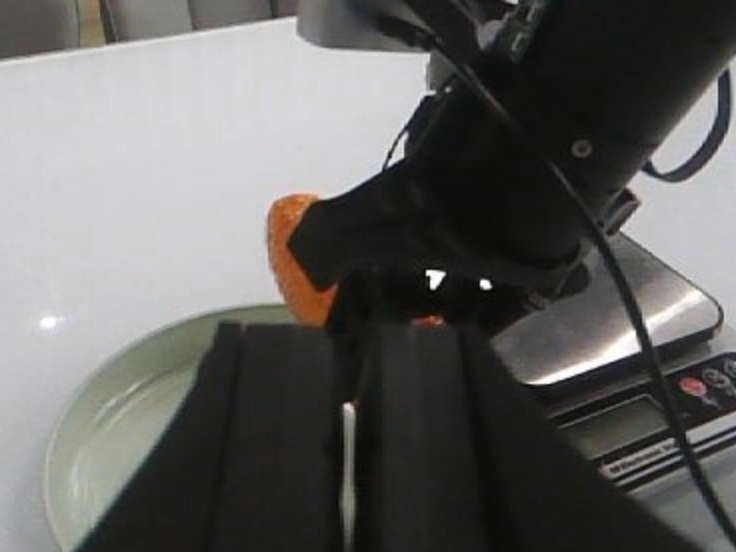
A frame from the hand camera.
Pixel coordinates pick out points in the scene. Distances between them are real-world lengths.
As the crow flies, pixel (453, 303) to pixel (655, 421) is 0.161 meters.
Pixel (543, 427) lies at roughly 0.093 meters from the camera.
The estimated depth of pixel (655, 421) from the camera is 0.463 meters.
